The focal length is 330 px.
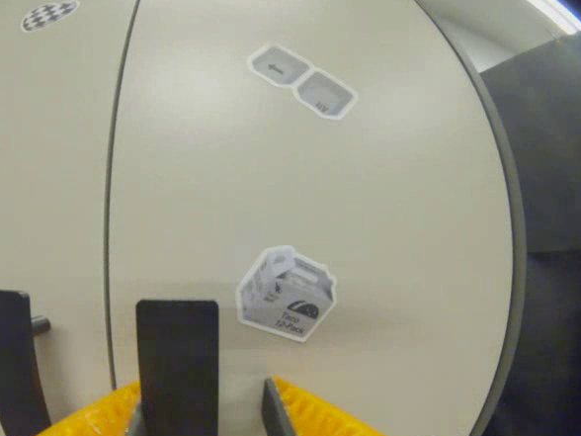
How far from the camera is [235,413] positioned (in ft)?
0.414

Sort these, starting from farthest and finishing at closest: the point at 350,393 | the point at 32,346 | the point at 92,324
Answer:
the point at 350,393
the point at 92,324
the point at 32,346

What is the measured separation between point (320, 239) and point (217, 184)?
0.056 meters

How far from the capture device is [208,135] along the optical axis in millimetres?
147

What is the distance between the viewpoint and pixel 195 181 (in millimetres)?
141

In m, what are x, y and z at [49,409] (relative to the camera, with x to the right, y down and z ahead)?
(-0.119, 0.112, 0.099)

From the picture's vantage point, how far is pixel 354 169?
0.535 ft

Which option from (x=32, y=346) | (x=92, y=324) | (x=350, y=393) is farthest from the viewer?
(x=350, y=393)

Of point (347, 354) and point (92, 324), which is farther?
point (347, 354)

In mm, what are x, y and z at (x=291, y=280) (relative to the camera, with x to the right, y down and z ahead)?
(1, 32, 144)

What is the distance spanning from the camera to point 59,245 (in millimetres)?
119

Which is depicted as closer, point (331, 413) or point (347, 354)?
point (331, 413)

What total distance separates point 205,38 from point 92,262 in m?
0.160

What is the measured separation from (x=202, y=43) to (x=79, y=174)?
0.113m

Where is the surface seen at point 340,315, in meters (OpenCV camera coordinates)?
(0.026, 0.053, 0.148)

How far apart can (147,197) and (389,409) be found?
0.187 m

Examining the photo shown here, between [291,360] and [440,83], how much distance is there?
23.1cm

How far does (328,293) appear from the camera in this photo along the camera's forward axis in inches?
5.83

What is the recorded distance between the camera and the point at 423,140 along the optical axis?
18.1 cm

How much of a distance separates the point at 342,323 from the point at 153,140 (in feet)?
0.449

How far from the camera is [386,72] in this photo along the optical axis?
186 mm

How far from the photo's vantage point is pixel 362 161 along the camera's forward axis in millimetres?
165

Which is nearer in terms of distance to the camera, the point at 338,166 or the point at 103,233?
the point at 103,233
